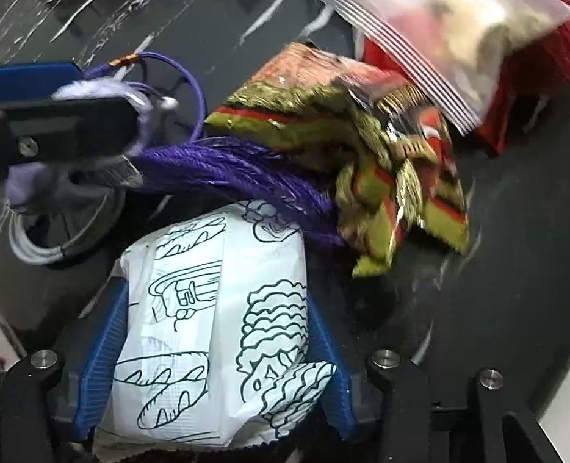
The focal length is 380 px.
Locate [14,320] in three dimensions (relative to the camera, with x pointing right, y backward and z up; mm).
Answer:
(-142, -161, -54)

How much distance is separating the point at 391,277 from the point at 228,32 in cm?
14.9

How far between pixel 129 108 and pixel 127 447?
0.104m

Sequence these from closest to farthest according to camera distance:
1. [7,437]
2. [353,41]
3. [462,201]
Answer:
[7,437], [462,201], [353,41]

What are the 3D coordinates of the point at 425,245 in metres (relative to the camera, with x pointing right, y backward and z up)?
(0.054, -0.139, -0.006)

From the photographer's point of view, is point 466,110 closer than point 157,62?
Yes

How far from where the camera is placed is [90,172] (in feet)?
0.346

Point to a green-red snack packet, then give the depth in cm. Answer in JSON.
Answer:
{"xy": [351, 141], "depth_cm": 9.6}

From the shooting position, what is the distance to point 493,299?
129 millimetres

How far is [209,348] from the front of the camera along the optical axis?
88 mm

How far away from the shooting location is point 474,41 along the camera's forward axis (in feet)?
0.327

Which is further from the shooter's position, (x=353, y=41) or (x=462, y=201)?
(x=353, y=41)

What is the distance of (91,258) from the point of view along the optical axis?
0.161 metres

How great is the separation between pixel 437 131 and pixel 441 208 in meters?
0.034

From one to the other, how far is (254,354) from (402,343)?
0.069 meters

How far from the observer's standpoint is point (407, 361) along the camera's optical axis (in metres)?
0.081

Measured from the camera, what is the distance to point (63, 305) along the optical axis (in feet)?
0.517

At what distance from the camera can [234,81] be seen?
0.564 ft
